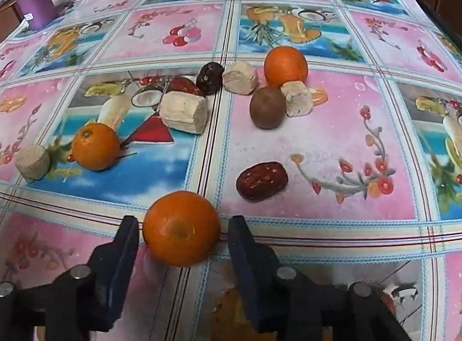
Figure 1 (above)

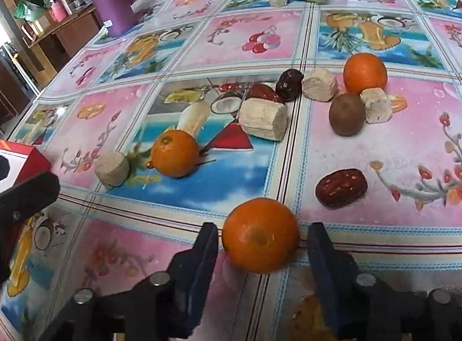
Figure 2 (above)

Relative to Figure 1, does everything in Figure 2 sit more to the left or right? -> Right.
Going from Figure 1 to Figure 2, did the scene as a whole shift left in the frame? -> No.
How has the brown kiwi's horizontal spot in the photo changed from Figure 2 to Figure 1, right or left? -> Left.
